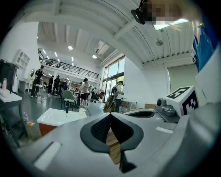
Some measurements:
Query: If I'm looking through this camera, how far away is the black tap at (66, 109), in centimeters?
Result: 61.8 cm
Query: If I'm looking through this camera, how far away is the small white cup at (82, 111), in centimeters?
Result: 71.5 cm
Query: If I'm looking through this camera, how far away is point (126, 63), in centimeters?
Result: 332.8 cm
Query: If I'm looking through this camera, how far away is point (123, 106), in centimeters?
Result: 225.9 cm
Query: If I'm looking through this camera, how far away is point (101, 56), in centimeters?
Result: 567.3 cm
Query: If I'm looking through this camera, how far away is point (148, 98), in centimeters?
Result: 192.2 cm
